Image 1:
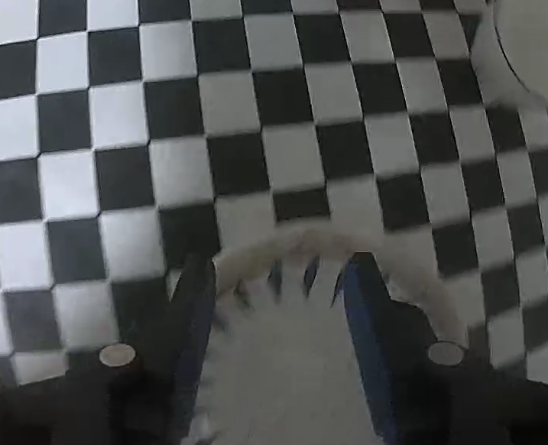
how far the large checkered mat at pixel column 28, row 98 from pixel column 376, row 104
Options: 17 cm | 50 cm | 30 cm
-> 30 cm
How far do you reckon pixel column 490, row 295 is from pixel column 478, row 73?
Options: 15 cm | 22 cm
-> 22 cm
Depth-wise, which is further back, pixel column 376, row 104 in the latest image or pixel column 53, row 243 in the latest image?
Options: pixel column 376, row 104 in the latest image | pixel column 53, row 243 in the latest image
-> pixel column 376, row 104 in the latest image
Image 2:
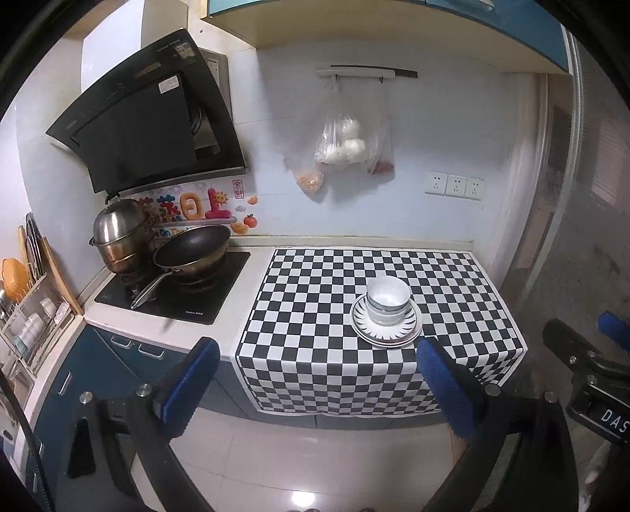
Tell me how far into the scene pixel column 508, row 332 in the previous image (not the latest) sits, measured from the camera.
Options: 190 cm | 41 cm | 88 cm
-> 41 cm
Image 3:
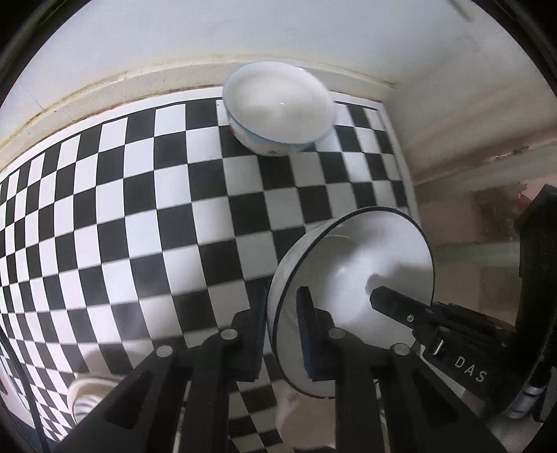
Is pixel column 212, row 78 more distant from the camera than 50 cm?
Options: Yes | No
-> No
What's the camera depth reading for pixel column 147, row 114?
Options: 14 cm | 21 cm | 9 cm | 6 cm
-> 21 cm
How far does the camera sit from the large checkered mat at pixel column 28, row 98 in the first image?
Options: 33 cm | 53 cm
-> 33 cm
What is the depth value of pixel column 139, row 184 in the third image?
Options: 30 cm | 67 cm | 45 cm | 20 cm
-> 20 cm
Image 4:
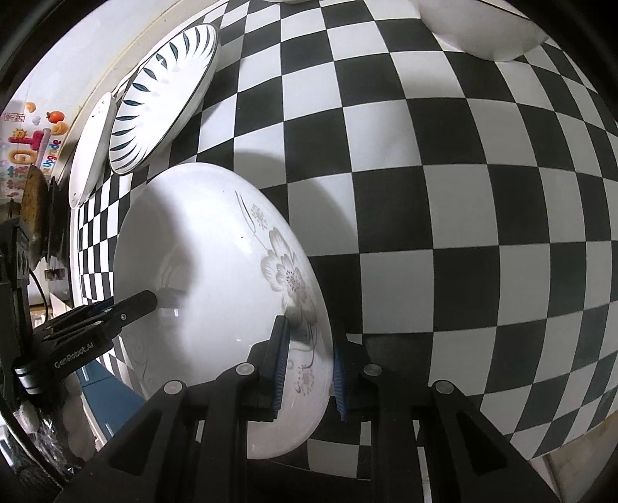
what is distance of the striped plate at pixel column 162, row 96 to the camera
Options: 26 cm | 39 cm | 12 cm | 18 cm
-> 18 cm
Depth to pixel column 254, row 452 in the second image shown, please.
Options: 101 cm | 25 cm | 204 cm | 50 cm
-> 101 cm
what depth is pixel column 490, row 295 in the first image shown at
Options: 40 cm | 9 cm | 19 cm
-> 40 cm
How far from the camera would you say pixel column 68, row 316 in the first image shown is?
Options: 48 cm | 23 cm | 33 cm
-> 33 cm
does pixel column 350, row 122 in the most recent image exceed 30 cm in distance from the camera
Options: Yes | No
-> No
